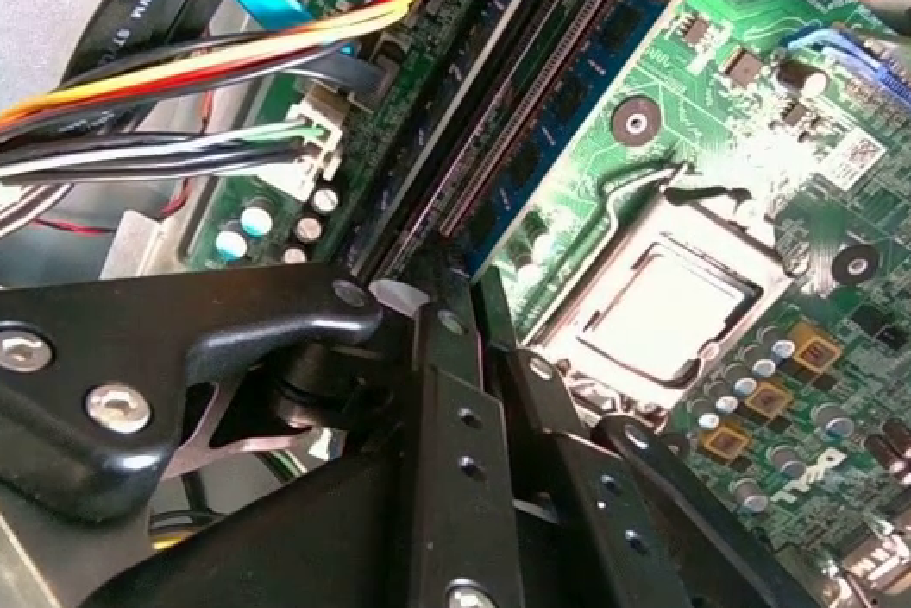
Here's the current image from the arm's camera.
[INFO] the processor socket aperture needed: 2 inches
